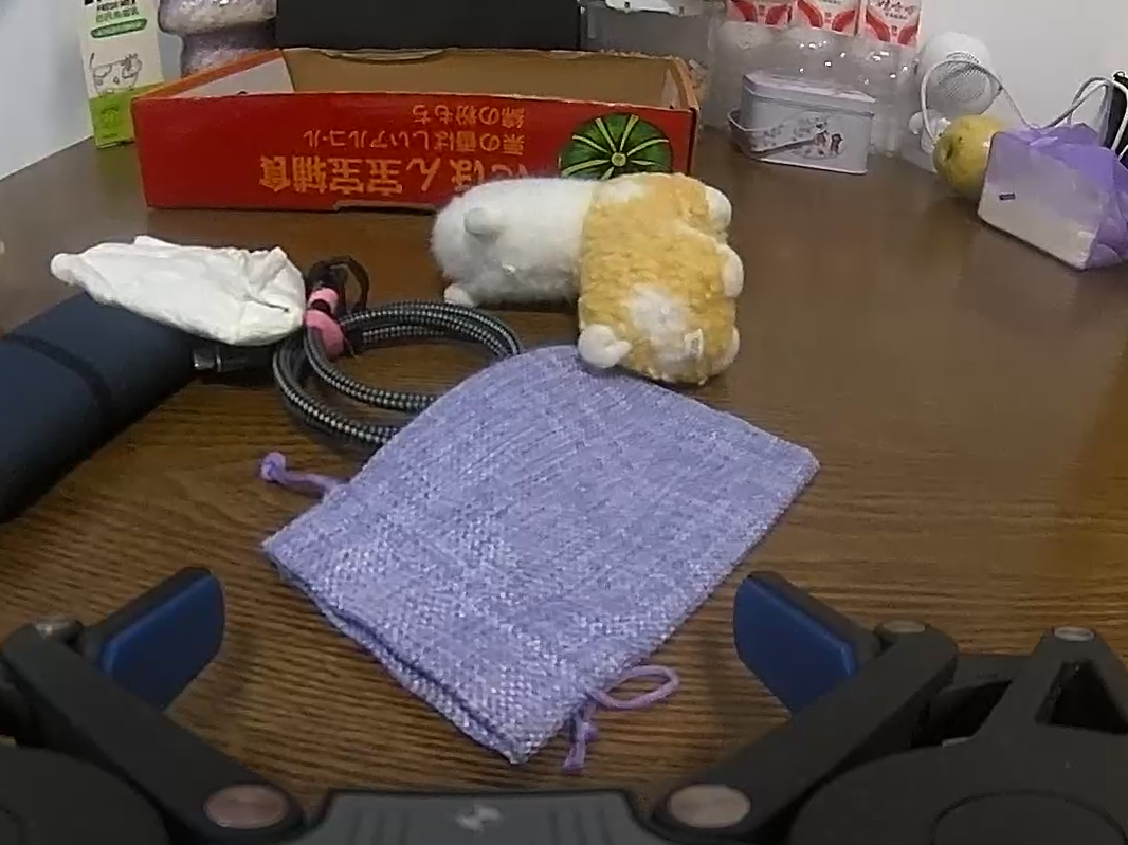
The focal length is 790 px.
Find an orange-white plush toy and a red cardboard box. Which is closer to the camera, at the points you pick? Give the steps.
Orange-white plush toy: pixel (658, 270), depth ≈ 24.6 cm
Red cardboard box: pixel (299, 126), depth ≈ 40.3 cm
Depths: 24.6 < 40.3
Answer: orange-white plush toy
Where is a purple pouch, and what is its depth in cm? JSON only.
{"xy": [1058, 188], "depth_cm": 40.4}
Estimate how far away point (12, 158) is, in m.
0.827
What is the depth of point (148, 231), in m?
0.418
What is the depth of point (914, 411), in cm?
25.8
